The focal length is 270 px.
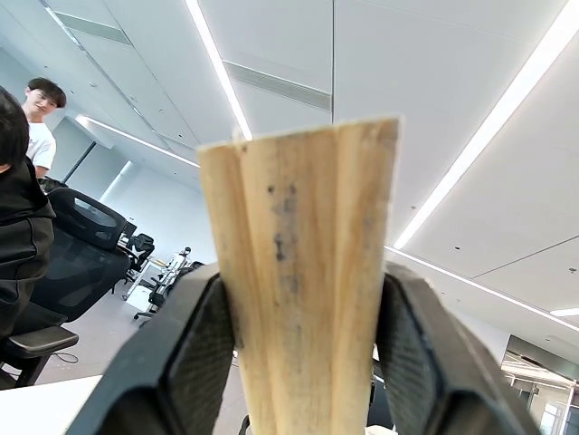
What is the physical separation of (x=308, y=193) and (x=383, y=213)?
0.02m

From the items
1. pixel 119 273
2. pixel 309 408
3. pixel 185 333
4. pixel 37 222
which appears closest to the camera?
pixel 185 333

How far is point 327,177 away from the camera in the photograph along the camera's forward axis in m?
0.06

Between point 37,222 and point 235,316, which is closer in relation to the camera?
point 235,316

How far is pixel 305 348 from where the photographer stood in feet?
0.25

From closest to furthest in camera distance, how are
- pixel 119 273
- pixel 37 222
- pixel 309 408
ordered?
pixel 309 408, pixel 37 222, pixel 119 273

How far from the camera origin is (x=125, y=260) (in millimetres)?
1129

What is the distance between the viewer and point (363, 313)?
7.2cm

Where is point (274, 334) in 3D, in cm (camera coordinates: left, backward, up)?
(0.7, -7.7, -2.7)

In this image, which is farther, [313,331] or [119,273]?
[119,273]

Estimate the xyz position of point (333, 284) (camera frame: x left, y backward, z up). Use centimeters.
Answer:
(-0.9, -6.9, -1.2)

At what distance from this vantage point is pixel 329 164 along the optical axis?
61 mm

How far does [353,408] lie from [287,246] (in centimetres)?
5.5

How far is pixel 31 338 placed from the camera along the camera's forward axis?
0.81m

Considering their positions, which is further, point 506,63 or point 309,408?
point 506,63

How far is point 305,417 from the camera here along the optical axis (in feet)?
0.28

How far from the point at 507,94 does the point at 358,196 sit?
6.730 feet

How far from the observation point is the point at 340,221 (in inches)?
2.54

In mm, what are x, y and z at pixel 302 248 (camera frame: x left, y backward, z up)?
(-1, -67, -3)

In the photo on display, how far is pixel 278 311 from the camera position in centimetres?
7.4

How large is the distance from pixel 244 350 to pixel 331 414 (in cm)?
3.3

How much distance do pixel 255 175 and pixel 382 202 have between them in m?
0.03
